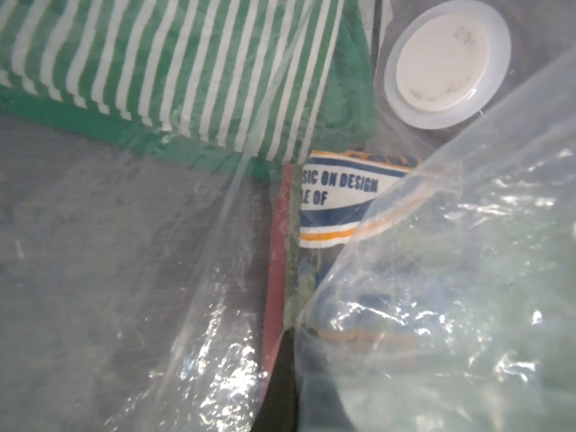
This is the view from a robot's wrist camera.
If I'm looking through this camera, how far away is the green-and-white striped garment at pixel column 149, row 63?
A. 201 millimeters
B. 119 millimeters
B. 119 millimeters
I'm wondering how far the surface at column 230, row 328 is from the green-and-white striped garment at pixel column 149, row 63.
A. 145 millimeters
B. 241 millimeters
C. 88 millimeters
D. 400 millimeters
A. 145 millimeters
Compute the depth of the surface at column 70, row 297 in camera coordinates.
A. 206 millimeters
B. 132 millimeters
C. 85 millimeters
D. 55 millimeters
B. 132 millimeters
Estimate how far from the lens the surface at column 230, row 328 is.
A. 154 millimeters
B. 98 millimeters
A. 154 millimeters
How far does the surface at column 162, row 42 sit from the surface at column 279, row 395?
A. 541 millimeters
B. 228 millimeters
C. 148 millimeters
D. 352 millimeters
C. 148 millimeters
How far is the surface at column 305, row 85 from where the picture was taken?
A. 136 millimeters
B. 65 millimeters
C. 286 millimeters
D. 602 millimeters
A. 136 millimeters
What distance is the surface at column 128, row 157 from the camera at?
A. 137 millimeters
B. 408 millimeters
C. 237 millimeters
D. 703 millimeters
A. 137 millimeters
